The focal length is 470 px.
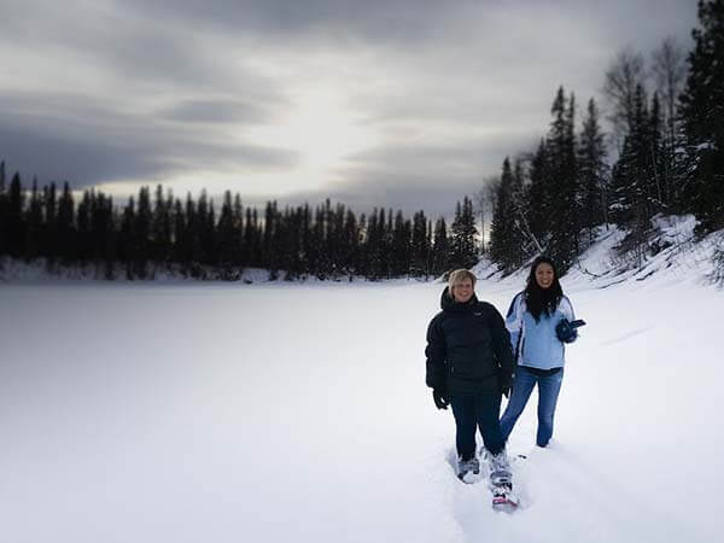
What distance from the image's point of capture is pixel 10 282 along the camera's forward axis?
53.7m

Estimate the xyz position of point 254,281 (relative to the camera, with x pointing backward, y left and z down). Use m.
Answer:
(-74.06, 17.06, 1.62)

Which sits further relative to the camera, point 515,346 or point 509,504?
point 515,346

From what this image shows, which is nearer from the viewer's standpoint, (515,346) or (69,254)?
(515,346)

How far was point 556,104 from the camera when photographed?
41406mm

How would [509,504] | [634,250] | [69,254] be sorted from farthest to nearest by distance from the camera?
[69,254], [634,250], [509,504]

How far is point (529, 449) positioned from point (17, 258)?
7664 centimetres

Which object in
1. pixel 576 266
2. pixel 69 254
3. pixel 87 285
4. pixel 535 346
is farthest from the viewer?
pixel 69 254

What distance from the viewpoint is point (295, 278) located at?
260 ft

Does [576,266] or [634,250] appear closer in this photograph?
[634,250]

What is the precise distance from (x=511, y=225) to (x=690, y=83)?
19.6 metres

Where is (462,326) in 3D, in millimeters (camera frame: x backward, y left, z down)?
(-3695, -794, 433)

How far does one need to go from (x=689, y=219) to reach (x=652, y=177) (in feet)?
31.5

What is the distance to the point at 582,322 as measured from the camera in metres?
4.14

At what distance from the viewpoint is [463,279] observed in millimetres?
3713

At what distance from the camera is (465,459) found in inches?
161

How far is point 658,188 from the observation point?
2875 cm

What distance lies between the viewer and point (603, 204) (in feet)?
115

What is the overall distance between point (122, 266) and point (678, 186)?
72594mm

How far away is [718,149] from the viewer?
16.4 metres

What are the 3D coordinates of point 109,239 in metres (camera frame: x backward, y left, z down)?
(-74.94, 40.41, -5.11)

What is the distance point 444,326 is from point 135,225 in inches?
3379

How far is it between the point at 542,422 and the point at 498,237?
43279 millimetres
